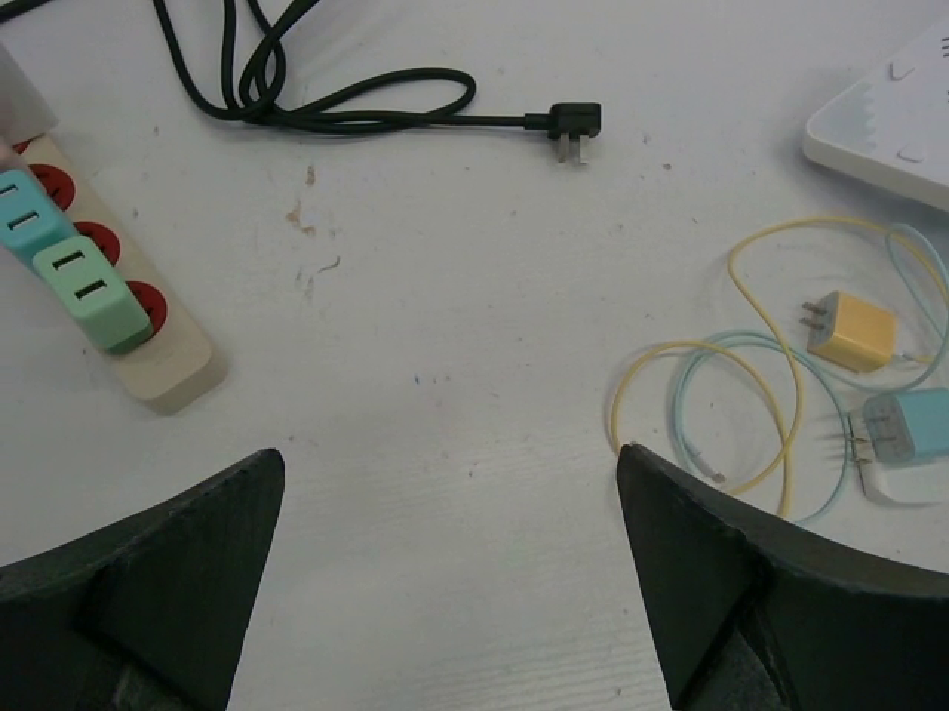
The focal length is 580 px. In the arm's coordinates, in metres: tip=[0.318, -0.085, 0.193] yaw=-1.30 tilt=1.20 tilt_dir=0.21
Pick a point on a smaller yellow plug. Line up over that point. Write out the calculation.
Smaller yellow plug: at (851, 332)
Where the gripper would land: (419, 517)
Gap right in the image ≈ 0.275 m
Gap up in the image ≈ 0.116 m
Image right, in the arm's axes = (cos(yaw), sin(yaw)) = (cos(-1.30), sin(-1.30)) = (0.267, -0.964)
Image up, in the arm's axes = (-sin(yaw), cos(yaw)) = (0.964, 0.267)
Move = gap right × image right + gap up × image up = 0.275 × (0.267, -0.964) + 0.116 × (0.964, 0.267) = (0.185, -0.234) m
New position = tip + move = (0.318, -0.085) + (0.185, -0.234) = (0.503, -0.319) m
Distance to move = √(0.185² + (-0.234)²) = 0.298 m
Already lined up (within 0.02 m)? 0.298 ≥ 0.02, so no
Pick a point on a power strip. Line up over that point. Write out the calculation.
Power strip: at (881, 134)
Where the gripper would land: (419, 517)
Gap right in the image ≈ 0.325 m
Gap up in the image ≈ 0.269 m
Image right, in the arm's axes = (cos(yaw), sin(yaw)) = (cos(-1.30), sin(-1.30)) = (0.267, -0.964)
Image up, in the arm's axes = (-sin(yaw), cos(yaw)) = (0.964, 0.267)
Move = gap right × image right + gap up × image up = 0.325 × (0.267, -0.964) + 0.269 × (0.964, 0.267) = (0.346, -0.241) m
New position = tip + move = (0.318, -0.085) + (0.346, -0.241) = (0.664, -0.326) m
Distance to move = √(0.346² + (-0.241)²) = 0.422 m
Already lined up (within 0.02 m)? 0.422 ≥ 0.02, so no
